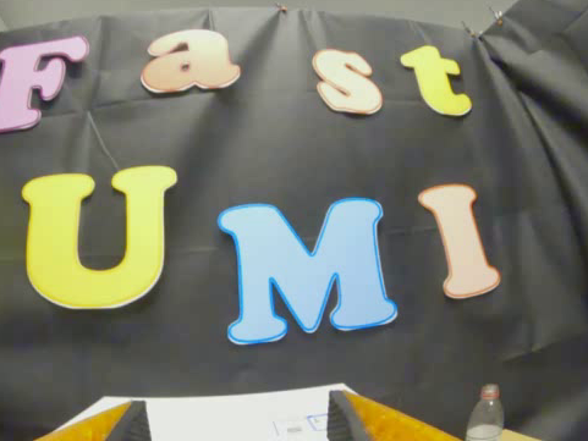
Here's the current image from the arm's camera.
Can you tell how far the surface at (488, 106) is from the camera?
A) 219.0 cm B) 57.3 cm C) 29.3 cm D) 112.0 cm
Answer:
D
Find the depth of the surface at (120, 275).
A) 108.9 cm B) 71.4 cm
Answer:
B
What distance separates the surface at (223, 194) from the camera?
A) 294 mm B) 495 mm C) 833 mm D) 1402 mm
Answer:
C
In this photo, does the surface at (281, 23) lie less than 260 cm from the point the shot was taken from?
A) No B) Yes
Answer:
B
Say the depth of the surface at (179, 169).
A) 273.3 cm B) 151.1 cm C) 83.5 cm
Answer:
C
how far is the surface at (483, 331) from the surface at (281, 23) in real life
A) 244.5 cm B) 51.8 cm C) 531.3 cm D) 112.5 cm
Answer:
D
